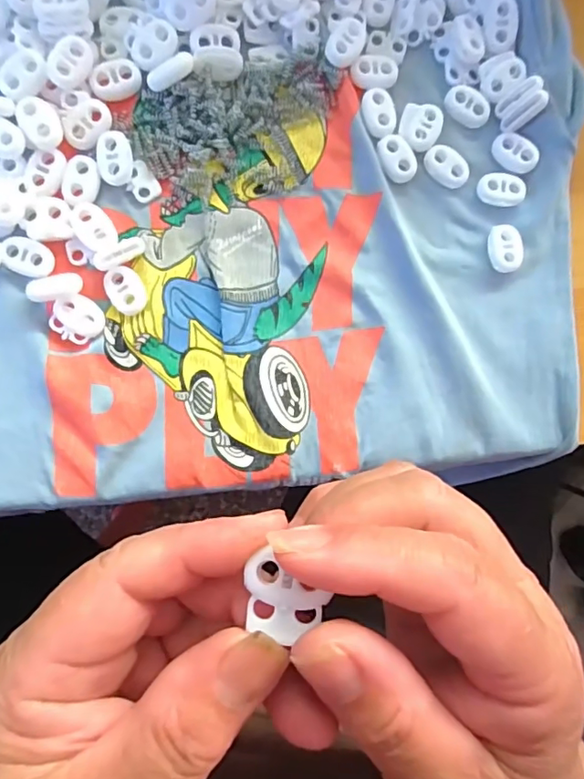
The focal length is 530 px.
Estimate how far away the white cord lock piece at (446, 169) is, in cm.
24.7
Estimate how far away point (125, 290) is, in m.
0.226
